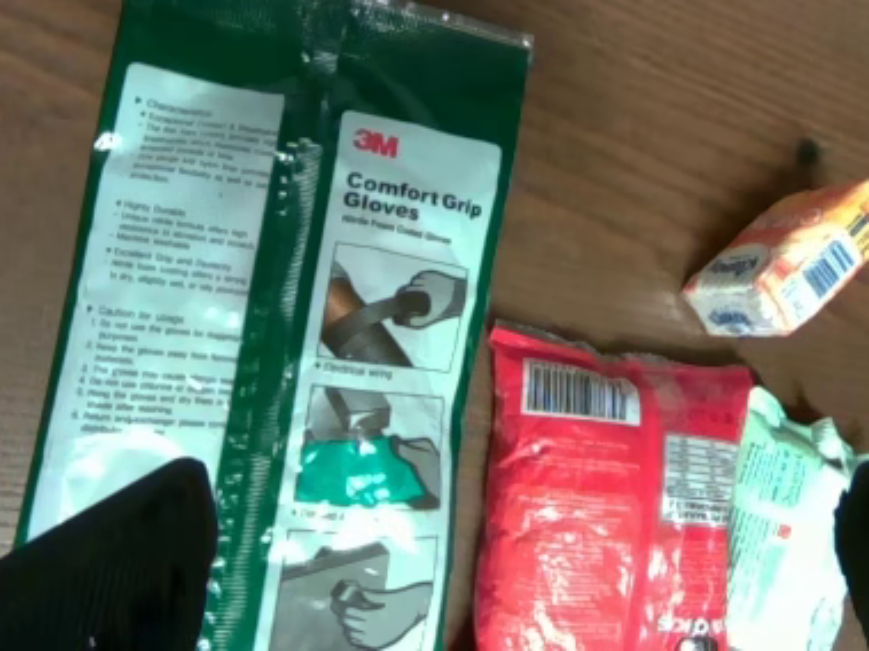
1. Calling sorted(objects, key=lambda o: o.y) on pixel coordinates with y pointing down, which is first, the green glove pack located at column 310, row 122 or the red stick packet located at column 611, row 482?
The green glove pack.
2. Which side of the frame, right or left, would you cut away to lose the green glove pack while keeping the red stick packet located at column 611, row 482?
Left.
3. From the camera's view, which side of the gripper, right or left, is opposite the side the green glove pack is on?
Right.
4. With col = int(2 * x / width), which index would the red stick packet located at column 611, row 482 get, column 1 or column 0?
Column 1.
